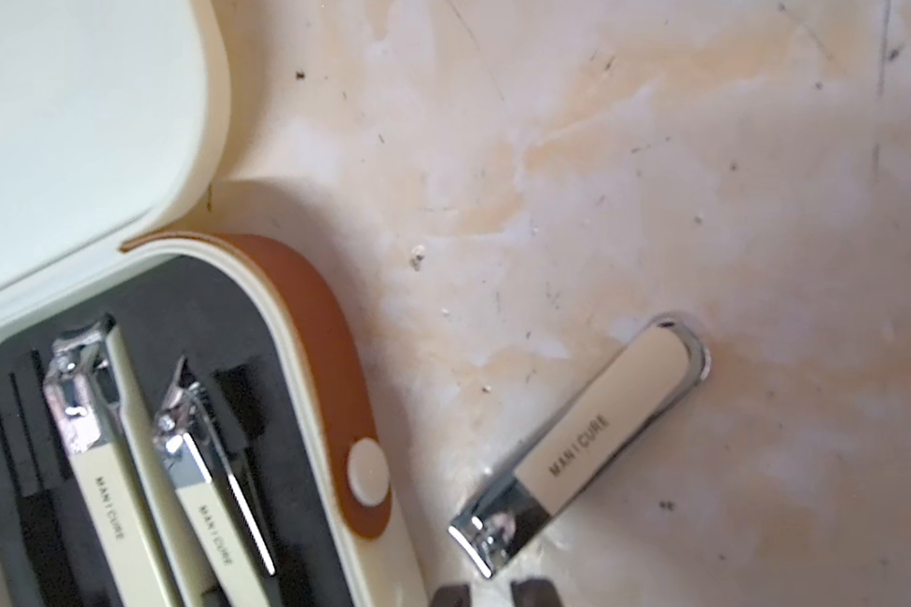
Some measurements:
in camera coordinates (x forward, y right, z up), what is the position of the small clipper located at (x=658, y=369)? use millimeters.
(116, 33, -15)

